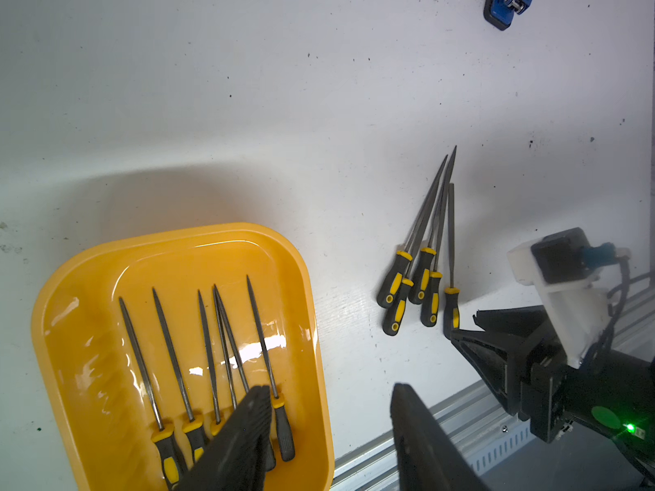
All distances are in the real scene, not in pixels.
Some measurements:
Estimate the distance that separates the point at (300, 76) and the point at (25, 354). 12.1 in
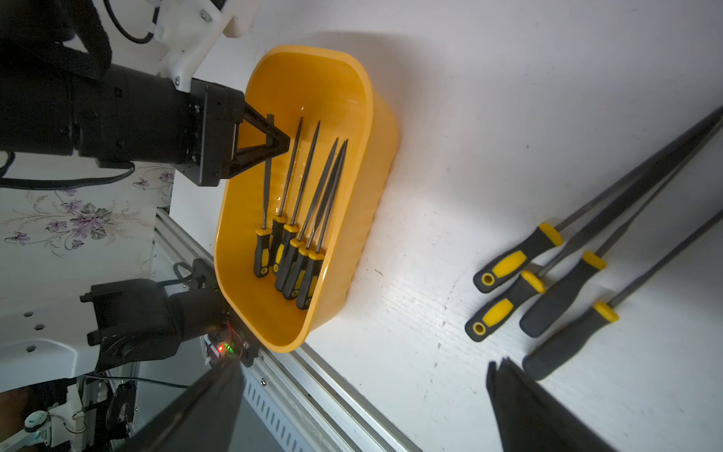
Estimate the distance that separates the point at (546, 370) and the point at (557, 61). 7.4 in
